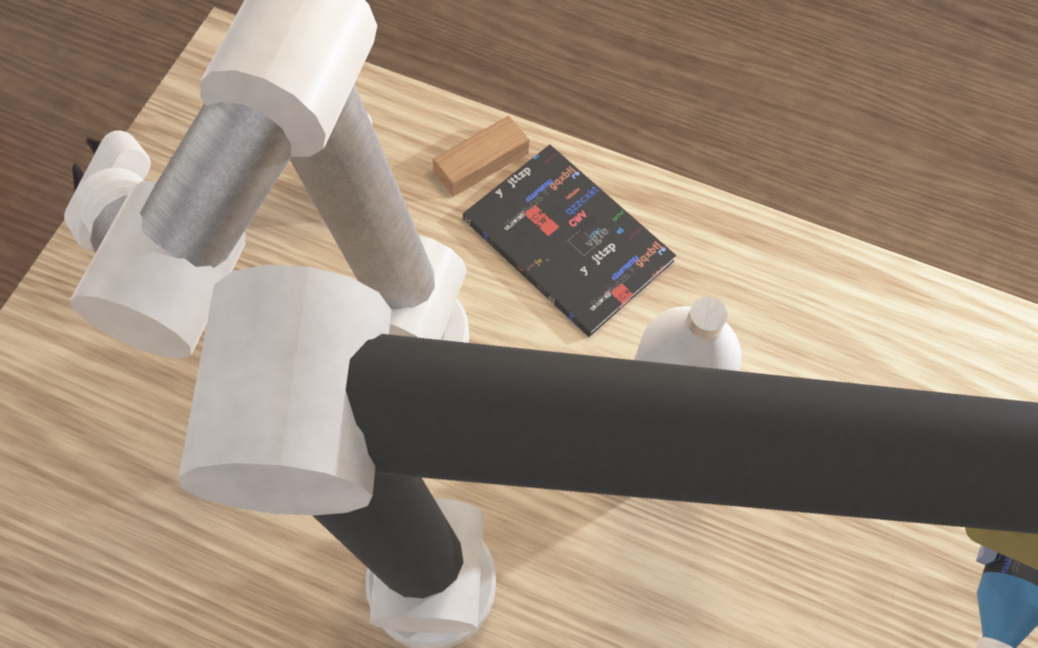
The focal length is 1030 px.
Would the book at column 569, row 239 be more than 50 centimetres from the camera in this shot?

yes

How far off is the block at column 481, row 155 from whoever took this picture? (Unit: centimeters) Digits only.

120.3

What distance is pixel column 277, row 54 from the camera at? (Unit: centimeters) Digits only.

67.6

